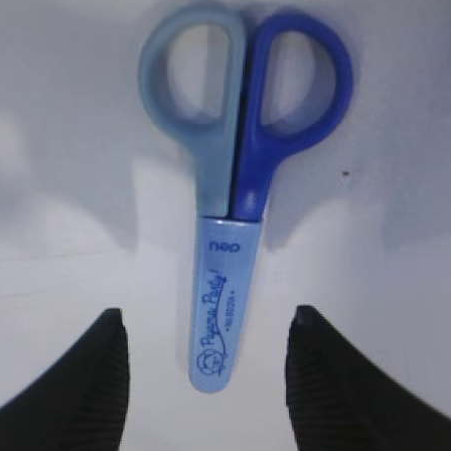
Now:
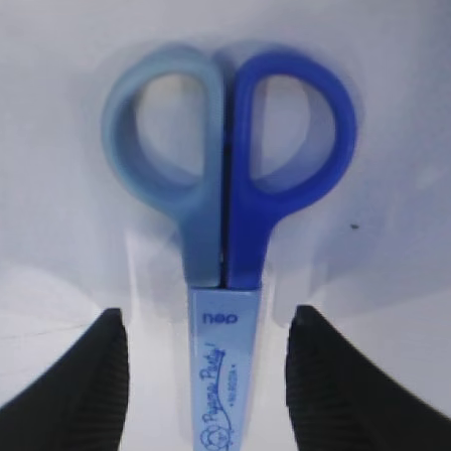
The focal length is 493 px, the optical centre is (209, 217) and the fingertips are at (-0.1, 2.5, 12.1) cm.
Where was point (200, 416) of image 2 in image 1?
[199, 339]
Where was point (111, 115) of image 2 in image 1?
[148, 57]
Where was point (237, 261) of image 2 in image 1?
[243, 195]
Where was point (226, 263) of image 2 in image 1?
[233, 196]
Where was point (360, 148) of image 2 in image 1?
[356, 101]
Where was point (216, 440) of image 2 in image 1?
[211, 364]
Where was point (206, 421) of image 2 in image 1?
[204, 344]
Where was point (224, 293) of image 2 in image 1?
[230, 223]
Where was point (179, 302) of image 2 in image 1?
[189, 229]
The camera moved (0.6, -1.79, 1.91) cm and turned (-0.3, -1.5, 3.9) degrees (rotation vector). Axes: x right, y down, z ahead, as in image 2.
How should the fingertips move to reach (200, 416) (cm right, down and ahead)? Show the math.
In image 1: (199, 339)
Lens distortion: small
Without the rotation = (199, 339) rotated by (0.3, 1.5, -3.9) degrees = (220, 336)
Disparity in y = 336 − 416 = -80 px
Pixels from centre = 336 − 217 = 119 px
Depth = (focal length × move down − pixels from centre × move ahead) ÷ disparity = (493 × (-1.79) − 119 × 1.91) ÷ (-80) = (-882.47 − 227.29) ÷ (-80) = -1109.76 ÷ (-80) = 13.9 cm
Right of the camera = (x − centre x) × depth ÷ focal length = (200 − 209) × 13.9 ÷ 493 = -0.3 cm
Down from the camera = (y − centre y) × depth ÷ focal length = (416 − 217) × 13.9 ÷ 493 = 5.6 cm
From the fingertips = (right, down, depth) − fingertips = (-0.3, 5.6, 13.9) − (-0.1, 2.5, 12.1) = (-0.2, 3.1, 1.8) cm
Between the fingers? no
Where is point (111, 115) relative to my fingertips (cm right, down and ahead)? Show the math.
In image 1: (148, 57)
Lens distortion: small
Without the rotation = (148, 57) rotated by (0.3, 1.5, -3.9) degrees = (150, 59)
Disparity in y = 59 − 115 = -56 px
Pixels from centre = 59 − 217 = -158 px
Depth = (focal length × move down − pixels from centre × move ahead) ÷ disparity = (493 × (-1.79) − (-158) × 1.91) ÷ (-56) = (-882.47 − (-301.78)) ÷ (-56) = -580.69 ÷ (-56) = 10.4 cm
Right of the camera = (x − centre x) × depth ÷ focal length = (111 − 209) × 10.4 ÷ 493 = -2.1 cm
Down from the camera = (y − centre y) × depth ÷ focal length = (115 − 217) × 10.4 ÷ 493 = -2.2 cm
From the fingertips = (right, down, depth) − fingertips = (-2.1, -2.2, 10.4) − (-0.1, 2.5, 12.1) = (-2.0, -4.7, -1.7) cm
Between the fingers? no
